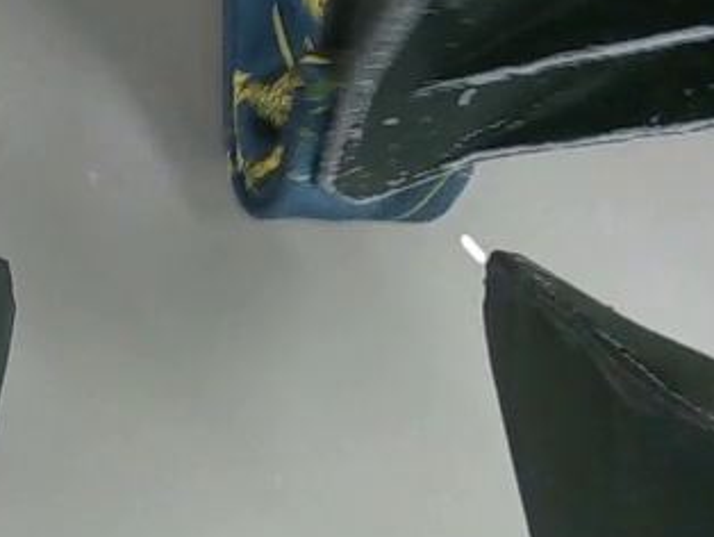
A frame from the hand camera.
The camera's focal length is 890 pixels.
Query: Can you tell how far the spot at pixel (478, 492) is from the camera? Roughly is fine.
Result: About 24 centimetres
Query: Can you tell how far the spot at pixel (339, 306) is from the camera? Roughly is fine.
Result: About 22 centimetres
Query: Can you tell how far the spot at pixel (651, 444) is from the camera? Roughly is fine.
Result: About 9 centimetres
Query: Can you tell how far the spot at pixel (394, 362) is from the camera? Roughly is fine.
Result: About 22 centimetres
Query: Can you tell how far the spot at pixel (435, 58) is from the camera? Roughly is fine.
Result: About 13 centimetres
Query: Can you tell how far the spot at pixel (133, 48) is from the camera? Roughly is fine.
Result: About 19 centimetres
